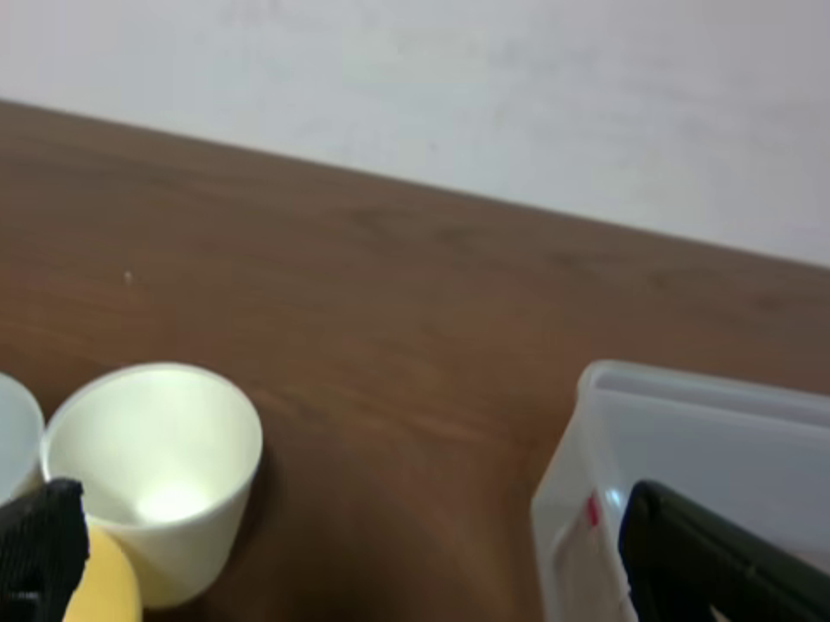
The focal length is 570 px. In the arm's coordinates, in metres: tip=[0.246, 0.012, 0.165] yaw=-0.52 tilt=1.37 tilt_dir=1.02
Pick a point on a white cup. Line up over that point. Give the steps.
White cup: at (153, 437)
Spot straight below the gripper: below the image
Offset right in the image: about -0.067 m
Offset up in the image: about 0.113 m
Image right, in the arm's axes = (cos(yaw), sin(yaw)) = (cos(-0.52), sin(-0.52)) = (0.868, -0.497)
Image up, in the arm's axes = (-sin(yaw), cos(yaw)) = (0.497, 0.868)
Move = offset right * image right + offset up * image up = -0.067 * (0.868, -0.497) + 0.113 * (0.497, 0.868) = (-0.002, 0.131) m
Goal = tip + move = (0.246, 0.012) + (-0.002, 0.131) = (0.244, 0.143) m
Distance to move = sqrt((-0.002)^2 + 0.131^2) = 0.131 m
Lined up to begin with (within 0.02 m)? 0.131 >= 0.02, so no
